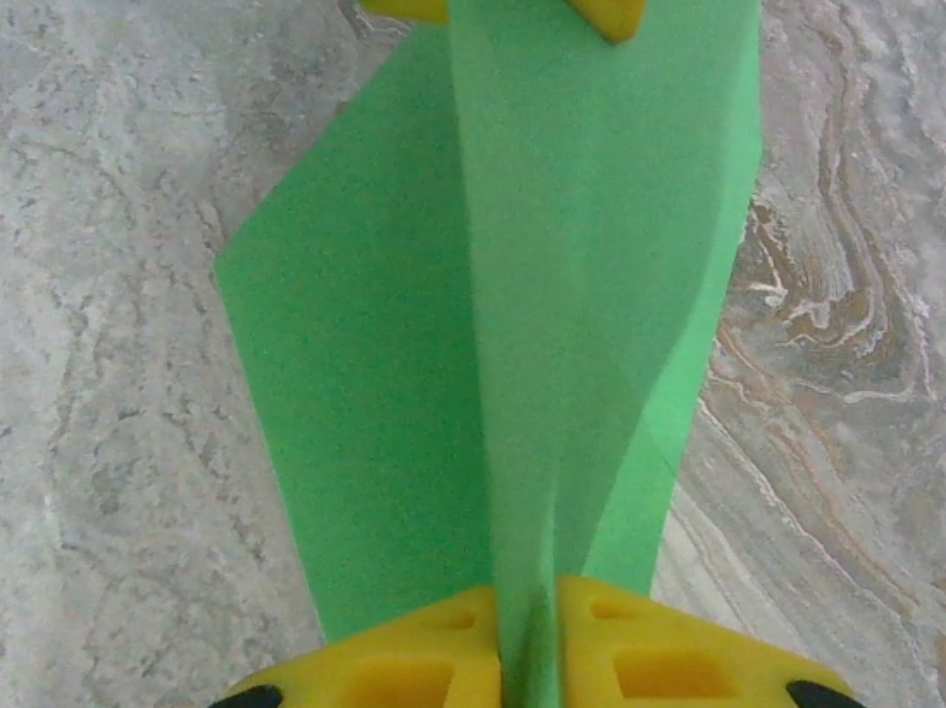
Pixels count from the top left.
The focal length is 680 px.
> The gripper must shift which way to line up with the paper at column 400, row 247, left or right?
Compared with the jaws, the paper at column 400, row 247 is off to the left.
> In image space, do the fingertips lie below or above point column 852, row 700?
In the photo, the fingertips are above point column 852, row 700.
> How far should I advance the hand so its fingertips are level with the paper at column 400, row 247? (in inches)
In the gripper's forward direction, the gap from the tips to the paper at column 400, row 247 measures 2.4 inches.
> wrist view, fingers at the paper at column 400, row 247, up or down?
In the camera picture, the vertical way to aim at the paper at column 400, row 247 is up.
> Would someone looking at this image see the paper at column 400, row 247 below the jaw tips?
No.
